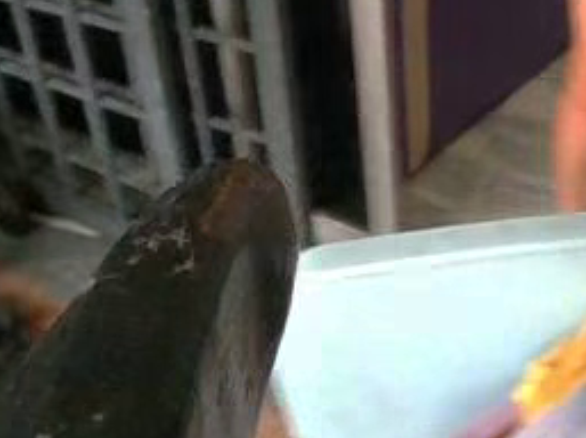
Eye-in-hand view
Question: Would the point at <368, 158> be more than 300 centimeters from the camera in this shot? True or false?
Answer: false

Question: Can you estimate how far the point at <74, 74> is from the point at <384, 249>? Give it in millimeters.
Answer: 988 millimeters

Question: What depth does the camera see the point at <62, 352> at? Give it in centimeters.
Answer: 6.8 centimeters

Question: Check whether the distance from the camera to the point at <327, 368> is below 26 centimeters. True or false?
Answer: false

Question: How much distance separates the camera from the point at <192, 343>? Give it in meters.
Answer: 0.068 meters

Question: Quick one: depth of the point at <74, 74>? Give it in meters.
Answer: 1.318 meters

